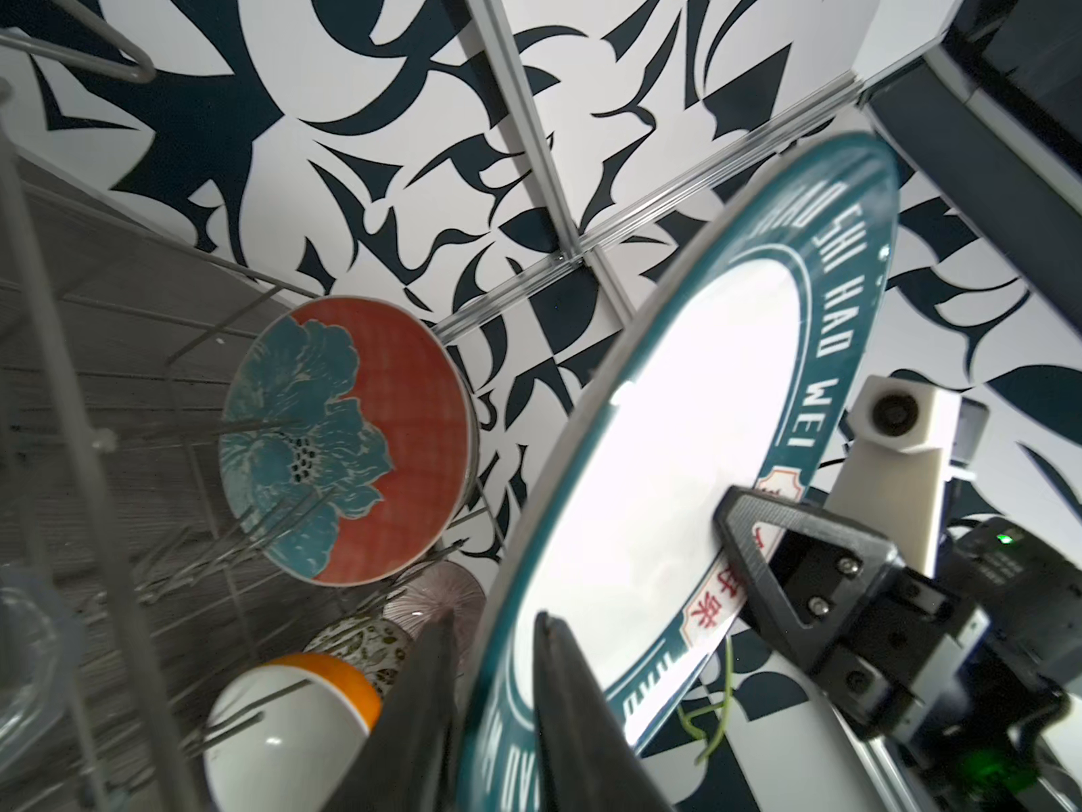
1. I'd like to know the width of the red-and-teal flower plate near (346, 442). No need to be exact. Use a full sentence.
The real width of the red-and-teal flower plate near (346, 442) is roughly 21 cm.
2. the depth at the red-and-teal flower plate near (346, 442)? No need to be exact. Use a full sentence.
Along the camera's viewing axis, the red-and-teal flower plate near (346, 442) is 38 cm out.
3. depth of the orange bowl near (282, 731)
No need to be exact. Use a full sentence.
In this image, the depth of the orange bowl near (282, 731) is roughly 29 cm.
4. Could you work out the distance between the orange bowl near (282, 731) and the red-and-teal flower plate near (346, 442)? No need to be exact. Reply in plain English.
Straight-line distance, the orange bowl near (282, 731) to the red-and-teal flower plate near (346, 442): 19 cm.
